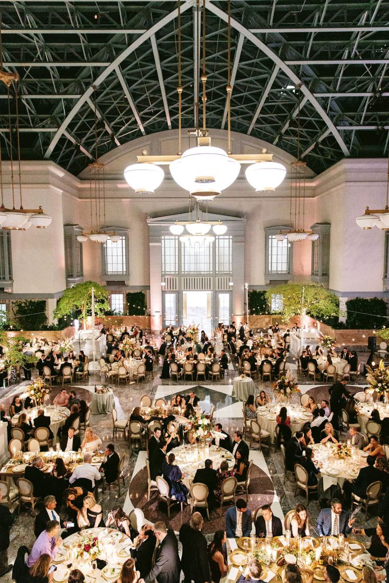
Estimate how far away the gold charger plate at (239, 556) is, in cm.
543.8
